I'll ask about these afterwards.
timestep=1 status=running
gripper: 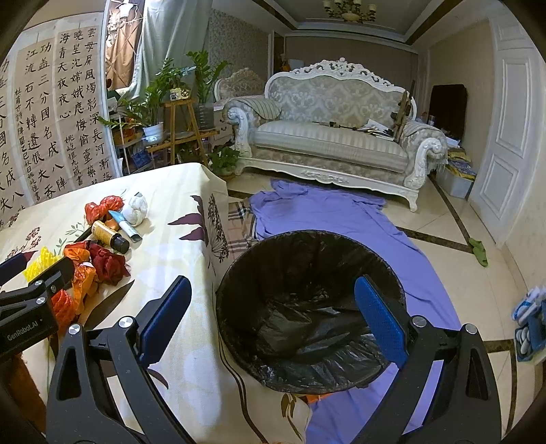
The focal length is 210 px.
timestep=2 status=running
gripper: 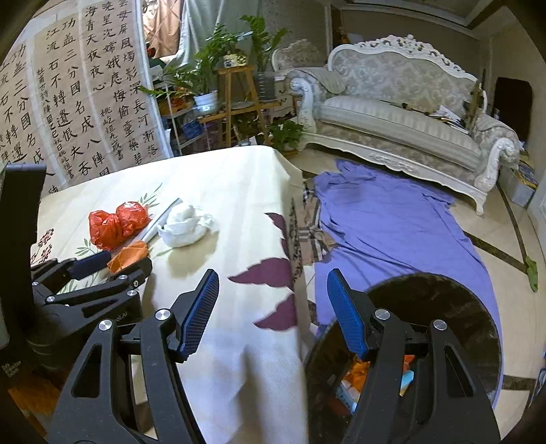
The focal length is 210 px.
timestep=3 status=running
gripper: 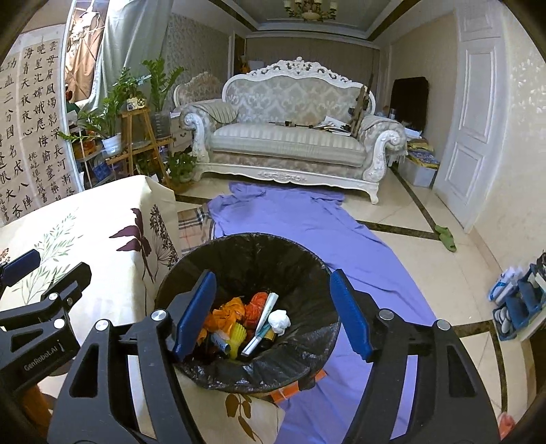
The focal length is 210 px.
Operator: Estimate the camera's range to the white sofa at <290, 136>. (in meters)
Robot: around 1.50 m
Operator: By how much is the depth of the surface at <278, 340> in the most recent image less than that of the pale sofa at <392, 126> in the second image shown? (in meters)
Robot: 0.79 m
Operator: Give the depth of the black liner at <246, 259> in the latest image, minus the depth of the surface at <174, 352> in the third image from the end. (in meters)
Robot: 0.26 m
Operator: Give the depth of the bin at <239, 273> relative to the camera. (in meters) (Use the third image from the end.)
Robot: around 0.32 m
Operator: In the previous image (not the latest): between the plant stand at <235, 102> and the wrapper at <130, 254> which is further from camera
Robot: the plant stand
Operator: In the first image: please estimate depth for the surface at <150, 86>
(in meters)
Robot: around 1.05 m
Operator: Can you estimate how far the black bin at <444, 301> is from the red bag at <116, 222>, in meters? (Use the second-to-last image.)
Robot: around 0.42 m
